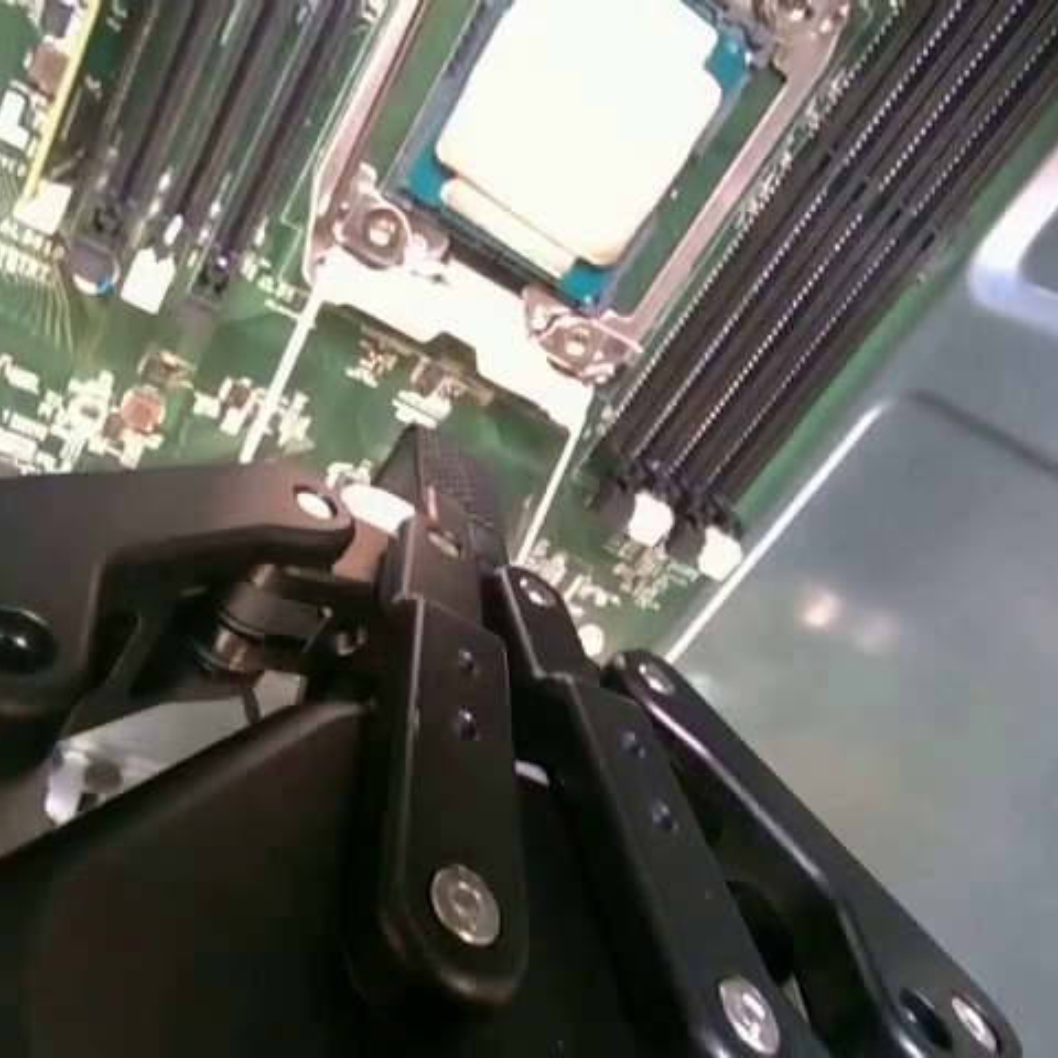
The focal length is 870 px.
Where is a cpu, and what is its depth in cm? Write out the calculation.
Pixel: (591, 109)
Edges: (460, 48), (675, 178)
Size in pixels = √((675 - 460)² + (178 - 48)²) = 251 px
Physical size ≈ 4.6 cm
Depth = focal length · physical size / size in pixels = 870 · 4.6 / 251 = 15.9 cm
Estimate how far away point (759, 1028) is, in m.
0.07
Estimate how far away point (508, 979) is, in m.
0.06
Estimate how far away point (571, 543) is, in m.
0.21
